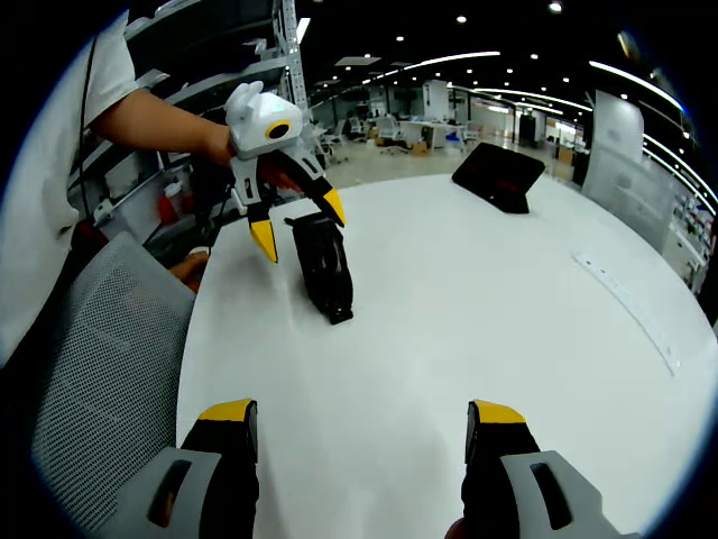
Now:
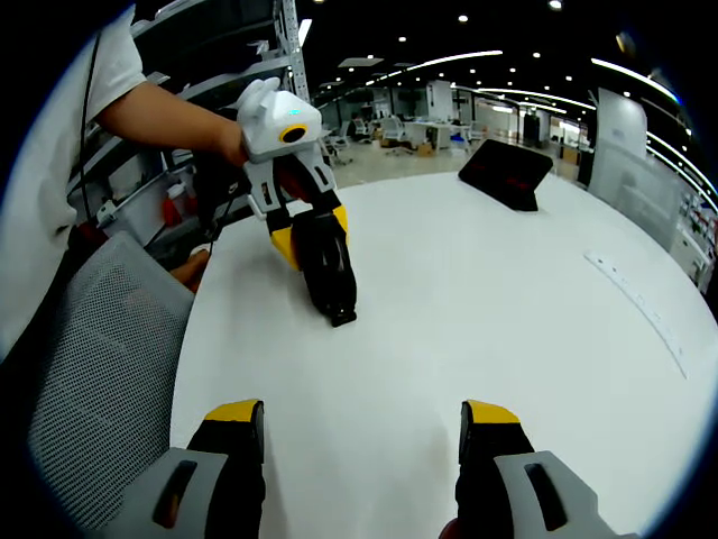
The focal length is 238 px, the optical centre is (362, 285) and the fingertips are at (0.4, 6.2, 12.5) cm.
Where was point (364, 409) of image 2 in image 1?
[361, 405]
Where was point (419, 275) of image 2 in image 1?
[412, 277]
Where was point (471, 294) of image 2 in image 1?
[462, 295]
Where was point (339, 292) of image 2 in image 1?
[336, 291]
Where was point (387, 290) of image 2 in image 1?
[382, 289]
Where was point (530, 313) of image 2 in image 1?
[518, 314]
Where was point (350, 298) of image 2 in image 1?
[347, 298]
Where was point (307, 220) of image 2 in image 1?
[307, 224]
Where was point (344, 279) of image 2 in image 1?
[342, 279]
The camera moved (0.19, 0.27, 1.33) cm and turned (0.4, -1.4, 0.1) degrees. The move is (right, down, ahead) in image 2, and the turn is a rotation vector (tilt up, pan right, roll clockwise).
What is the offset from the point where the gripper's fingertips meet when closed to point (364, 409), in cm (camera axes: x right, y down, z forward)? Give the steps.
In image 1: (361, 405)
Lens distortion: small
Without the rotation = (361, 405) rotated by (-0.4, 1.4, -0.1) degrees = (367, 407)
Shift in x = 367 - 364 = 3 px, too small to triangulate
Depth ≈ 15.2 cm
Right of the camera ≈ 0.1 cm
Down from the camera ≈ 8.8 cm
From the fingertips = (right, down, depth) - fingertips = (0.1, 8.8, 15.2) - (0.4, 6.2, 12.5) = (-0.3, 2.6, 2.7) cm
Would closing now pinch that exact spot? no
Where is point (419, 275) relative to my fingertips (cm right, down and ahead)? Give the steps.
In image 1: (412, 277)
Lens distortion: small
Without the rotation = (412, 277) rotated by (-0.4, 1.4, -0.1) degrees = (418, 279)
Shift in y = 279 - 275 = 4 px, too small to triangulate
Depth ≈ 25.1 cm
Right of the camera = (x - centre x) · depth / focal length = (419 - 362) · 25.1 / 238 = 6.0 cm
Down from the camera = (y - centre y) · depth / focal length = (275 - 285) · 25.1 / 238 = -1.1 cm
From the fingertips = (right, down, depth) - fingertips = (6.0, -1.1, 25.1) - (0.4, 6.2, 12.5) = (5.6, -7.3, 12.6) cm
Would closing now pinch that exact spot? no
